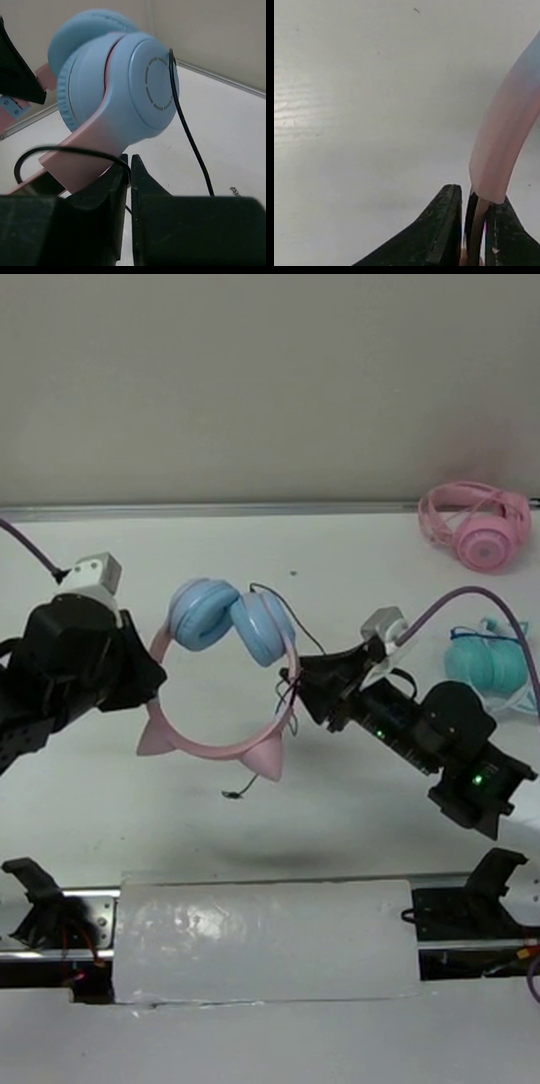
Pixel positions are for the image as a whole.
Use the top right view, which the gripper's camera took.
> Depth reading at the surface at (316, 255) in m? No need to be exact.
0.40 meters.
> How far back from the lens is the surface at (415, 78) in m? No need to be exact.
0.42 meters.
> Quick one: depth of the surface at (455, 7) in m? No need to be exact.
0.43 meters.
> which one is more distant the surface at (411, 87) or the surface at (441, 225)
The surface at (411, 87).
> how far between the surface at (312, 80) and the surface at (415, 78)
Give it in m. No need to be exact.
0.09 meters.
> Estimate depth: the surface at (379, 49). Give it in m. No need to be exact.
0.42 meters.
> What is the true 3D distance from the surface at (455, 7) to the surface at (316, 255) in m? No need to be exact.
0.25 meters.
